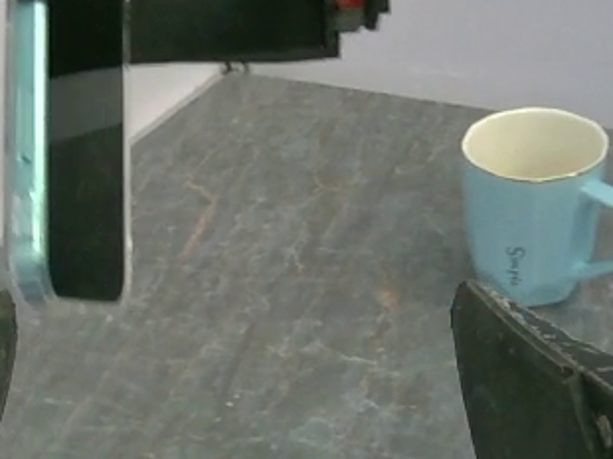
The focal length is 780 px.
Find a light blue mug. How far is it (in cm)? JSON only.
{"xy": [534, 188], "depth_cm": 43.6}
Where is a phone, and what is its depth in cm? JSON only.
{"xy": [68, 248], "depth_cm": 20.0}
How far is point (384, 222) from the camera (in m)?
0.608
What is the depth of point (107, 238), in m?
0.229
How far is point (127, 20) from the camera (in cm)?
26.3
